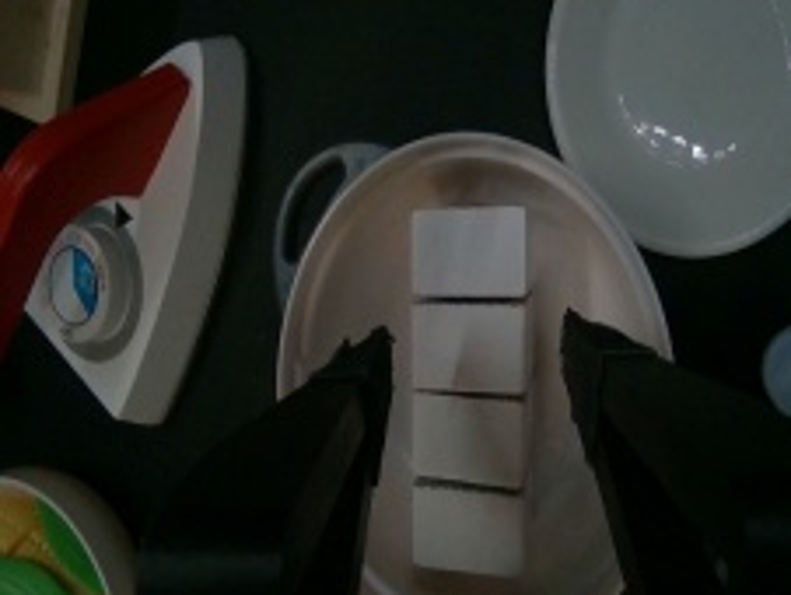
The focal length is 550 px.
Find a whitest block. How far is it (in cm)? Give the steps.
Location: (477, 250)
Edges: (414, 252), (526, 252)
Size in pixels = 526 - 414 = 112 px
Actual size ≈ 3.4 cm
Distance = focal length × actual size / size in pixels = 550 × 3.4 / 112 = 16.7 cm
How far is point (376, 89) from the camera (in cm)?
22.3
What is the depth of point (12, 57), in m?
0.23
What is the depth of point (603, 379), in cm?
11.5
